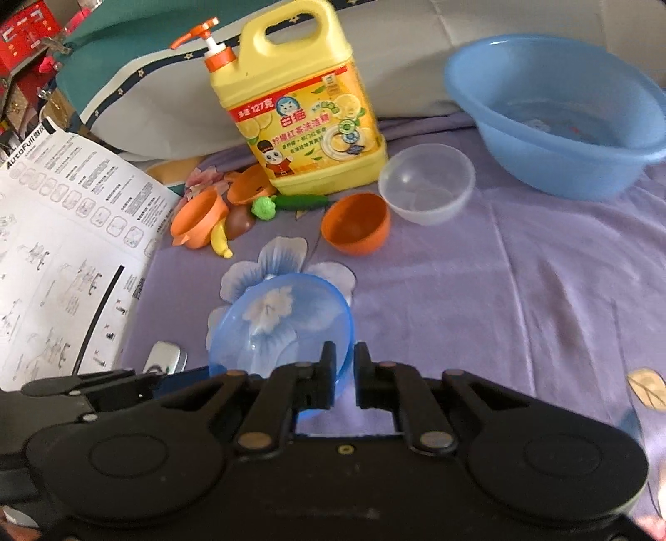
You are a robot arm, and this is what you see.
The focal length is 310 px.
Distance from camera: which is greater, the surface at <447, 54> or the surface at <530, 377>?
surface at <447, 54>
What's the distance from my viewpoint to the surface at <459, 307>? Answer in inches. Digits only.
9.2
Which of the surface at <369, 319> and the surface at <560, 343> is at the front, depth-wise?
surface at <560, 343>
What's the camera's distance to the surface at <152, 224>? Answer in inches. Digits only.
20.4
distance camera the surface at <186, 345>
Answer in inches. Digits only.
12.5
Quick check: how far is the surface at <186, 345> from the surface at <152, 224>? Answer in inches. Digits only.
13.0
